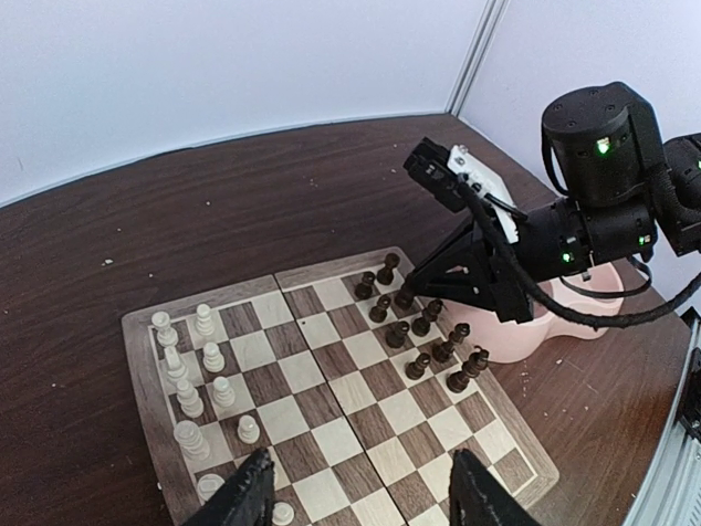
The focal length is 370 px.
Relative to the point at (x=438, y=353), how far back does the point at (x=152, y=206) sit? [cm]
9.0 cm

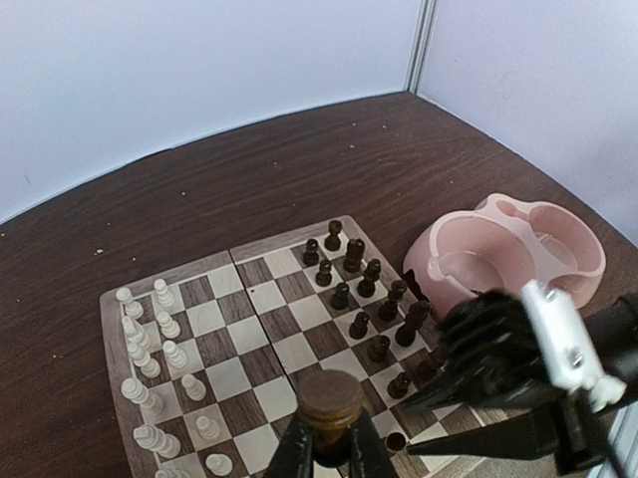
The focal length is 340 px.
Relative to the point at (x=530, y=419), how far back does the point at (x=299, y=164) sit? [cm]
37.1 cm

